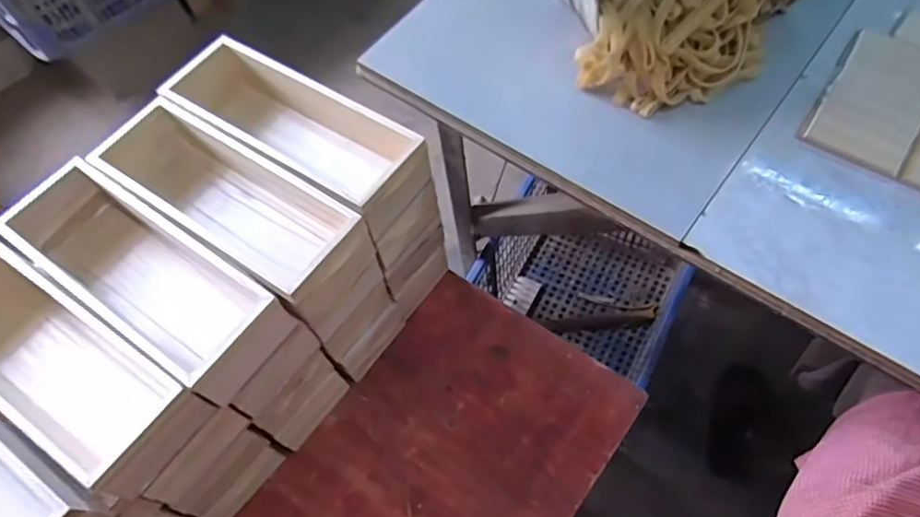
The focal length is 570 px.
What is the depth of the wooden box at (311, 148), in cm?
61.1
